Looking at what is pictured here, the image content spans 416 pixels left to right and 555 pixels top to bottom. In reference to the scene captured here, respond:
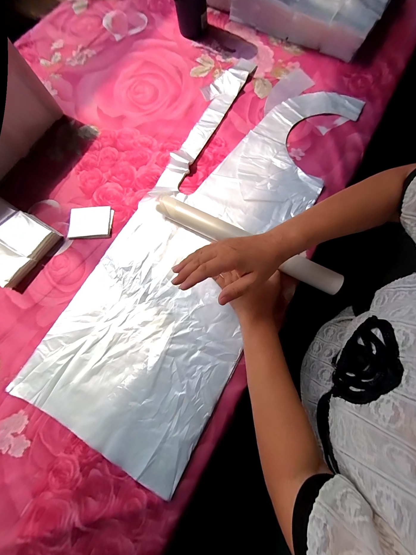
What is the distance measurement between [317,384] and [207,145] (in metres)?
0.520

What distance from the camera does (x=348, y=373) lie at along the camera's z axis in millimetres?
238

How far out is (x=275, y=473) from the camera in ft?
0.736

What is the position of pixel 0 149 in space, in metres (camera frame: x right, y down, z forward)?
(-0.410, -0.258, 0.427)

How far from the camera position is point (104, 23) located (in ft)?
1.754

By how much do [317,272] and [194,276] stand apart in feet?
0.737

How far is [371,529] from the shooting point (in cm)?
15.8

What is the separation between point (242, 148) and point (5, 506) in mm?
714

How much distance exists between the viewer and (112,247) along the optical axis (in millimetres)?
413

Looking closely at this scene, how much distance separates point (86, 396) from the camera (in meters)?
0.365

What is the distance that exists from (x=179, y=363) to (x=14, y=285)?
1.099 feet

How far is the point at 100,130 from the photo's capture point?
1.552 ft

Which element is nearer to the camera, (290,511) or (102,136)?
(290,511)

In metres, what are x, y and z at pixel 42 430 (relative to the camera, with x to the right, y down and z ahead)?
(-0.256, 0.237, 0.360)

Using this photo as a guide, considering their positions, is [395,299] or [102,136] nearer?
[395,299]

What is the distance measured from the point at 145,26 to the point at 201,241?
62.6 cm

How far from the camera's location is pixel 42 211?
43.9cm

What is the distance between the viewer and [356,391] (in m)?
0.216

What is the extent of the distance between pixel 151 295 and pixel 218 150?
1.126ft

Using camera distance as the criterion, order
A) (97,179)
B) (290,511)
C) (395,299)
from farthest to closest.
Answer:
(97,179), (395,299), (290,511)

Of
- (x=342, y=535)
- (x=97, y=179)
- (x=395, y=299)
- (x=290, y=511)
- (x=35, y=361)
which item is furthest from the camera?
(x=97, y=179)

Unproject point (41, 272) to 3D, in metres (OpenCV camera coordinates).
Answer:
(-0.312, -0.013, 0.415)

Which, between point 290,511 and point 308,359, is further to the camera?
point 308,359
